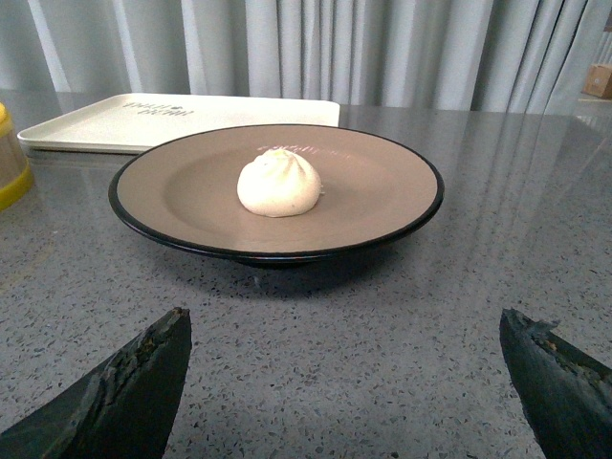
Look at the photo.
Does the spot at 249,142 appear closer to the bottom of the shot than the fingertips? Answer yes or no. No.
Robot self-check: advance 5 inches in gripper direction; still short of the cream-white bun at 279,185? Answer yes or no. Yes.
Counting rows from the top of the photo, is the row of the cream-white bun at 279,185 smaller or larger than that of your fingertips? Smaller.
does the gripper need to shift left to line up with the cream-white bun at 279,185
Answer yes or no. Yes.
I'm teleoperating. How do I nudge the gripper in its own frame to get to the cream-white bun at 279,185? 1.0 inches to the left / 1.1 inches down / 6.1 inches forward.
